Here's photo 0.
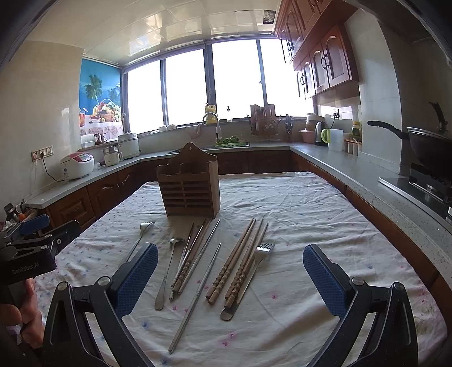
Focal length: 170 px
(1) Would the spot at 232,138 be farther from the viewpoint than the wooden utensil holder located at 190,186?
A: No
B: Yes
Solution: B
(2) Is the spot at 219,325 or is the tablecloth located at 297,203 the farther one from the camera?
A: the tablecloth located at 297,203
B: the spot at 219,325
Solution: A
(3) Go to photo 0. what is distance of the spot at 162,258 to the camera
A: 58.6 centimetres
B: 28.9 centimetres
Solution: B
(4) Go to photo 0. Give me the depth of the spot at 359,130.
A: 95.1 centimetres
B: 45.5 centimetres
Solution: A
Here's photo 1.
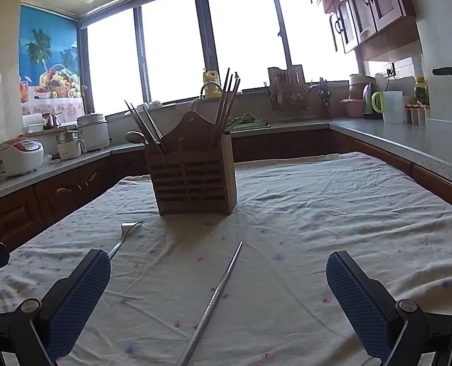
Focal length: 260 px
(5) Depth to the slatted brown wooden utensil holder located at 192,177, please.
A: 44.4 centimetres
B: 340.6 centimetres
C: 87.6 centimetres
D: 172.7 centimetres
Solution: A
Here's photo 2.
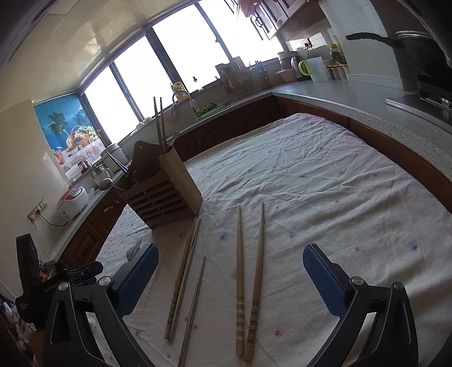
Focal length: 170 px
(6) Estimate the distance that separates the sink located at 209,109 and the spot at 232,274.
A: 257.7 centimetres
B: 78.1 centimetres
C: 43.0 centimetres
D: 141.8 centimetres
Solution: D
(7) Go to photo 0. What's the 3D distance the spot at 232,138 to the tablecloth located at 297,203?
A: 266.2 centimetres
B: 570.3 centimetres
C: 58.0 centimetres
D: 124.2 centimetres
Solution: D
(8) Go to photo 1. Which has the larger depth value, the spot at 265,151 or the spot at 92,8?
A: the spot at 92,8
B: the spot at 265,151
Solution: A
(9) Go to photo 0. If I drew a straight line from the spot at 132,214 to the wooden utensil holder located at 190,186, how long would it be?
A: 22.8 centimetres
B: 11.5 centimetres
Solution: A
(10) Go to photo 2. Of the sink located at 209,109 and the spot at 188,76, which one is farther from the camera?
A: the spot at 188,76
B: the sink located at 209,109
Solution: A
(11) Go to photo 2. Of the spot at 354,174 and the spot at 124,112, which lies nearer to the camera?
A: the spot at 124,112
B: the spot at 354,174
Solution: B
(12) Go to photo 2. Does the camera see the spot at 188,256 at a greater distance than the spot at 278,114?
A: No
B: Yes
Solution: A
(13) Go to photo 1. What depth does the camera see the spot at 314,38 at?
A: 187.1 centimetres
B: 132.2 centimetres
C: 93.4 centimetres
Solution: A
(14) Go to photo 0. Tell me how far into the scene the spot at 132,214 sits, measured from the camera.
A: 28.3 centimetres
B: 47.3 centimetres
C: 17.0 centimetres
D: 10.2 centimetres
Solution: B
